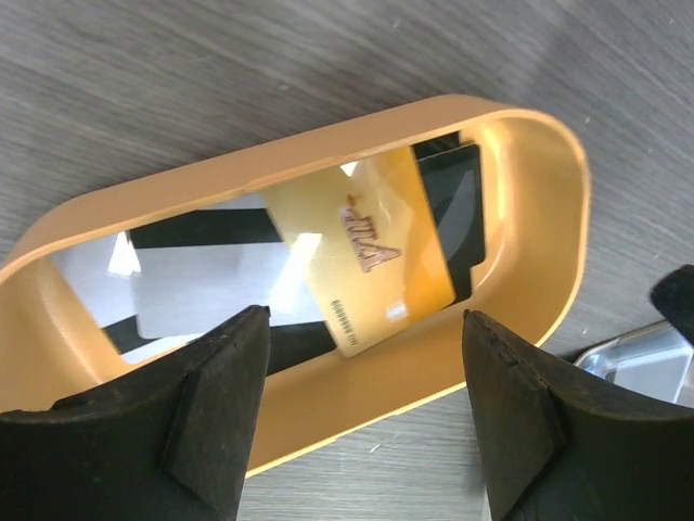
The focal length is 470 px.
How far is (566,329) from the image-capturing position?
0.249 metres

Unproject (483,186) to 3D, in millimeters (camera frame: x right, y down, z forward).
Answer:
(55, -30, 185)

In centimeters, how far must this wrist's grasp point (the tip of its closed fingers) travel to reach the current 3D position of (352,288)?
3.4

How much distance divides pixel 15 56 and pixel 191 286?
80mm

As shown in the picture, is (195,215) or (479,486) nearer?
(195,215)

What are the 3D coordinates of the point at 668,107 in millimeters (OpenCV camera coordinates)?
(145, -69, 202)

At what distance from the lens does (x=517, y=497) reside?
93mm

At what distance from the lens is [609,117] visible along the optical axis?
195 millimetres

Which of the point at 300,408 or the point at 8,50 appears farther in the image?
the point at 300,408

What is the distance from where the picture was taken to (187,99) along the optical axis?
0.479 ft

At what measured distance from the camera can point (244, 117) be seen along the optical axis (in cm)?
15.3

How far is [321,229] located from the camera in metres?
0.167

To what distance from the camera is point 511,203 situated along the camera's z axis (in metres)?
0.190

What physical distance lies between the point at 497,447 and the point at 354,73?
0.400 feet

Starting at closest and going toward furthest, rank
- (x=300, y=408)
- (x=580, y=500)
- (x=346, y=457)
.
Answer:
(x=580, y=500)
(x=300, y=408)
(x=346, y=457)

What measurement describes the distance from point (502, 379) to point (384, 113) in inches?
3.63

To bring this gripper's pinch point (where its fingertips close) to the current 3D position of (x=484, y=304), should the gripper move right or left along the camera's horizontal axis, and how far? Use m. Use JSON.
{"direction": "right", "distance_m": 0.055}

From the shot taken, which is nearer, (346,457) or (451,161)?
(451,161)

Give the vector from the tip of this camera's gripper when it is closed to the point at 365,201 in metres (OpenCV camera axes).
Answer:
(0.001, -0.040, 0.018)

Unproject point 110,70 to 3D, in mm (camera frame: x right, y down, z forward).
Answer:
(-68, -54, 137)

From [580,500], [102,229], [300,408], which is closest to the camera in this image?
[580,500]

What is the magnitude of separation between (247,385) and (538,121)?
0.366ft

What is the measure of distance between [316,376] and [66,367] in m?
0.088

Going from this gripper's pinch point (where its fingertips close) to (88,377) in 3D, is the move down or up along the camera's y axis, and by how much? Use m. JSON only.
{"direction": "down", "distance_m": 0.022}

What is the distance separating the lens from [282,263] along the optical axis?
0.169 metres

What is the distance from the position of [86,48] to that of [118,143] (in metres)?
0.027

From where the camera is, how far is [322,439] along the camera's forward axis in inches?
6.64
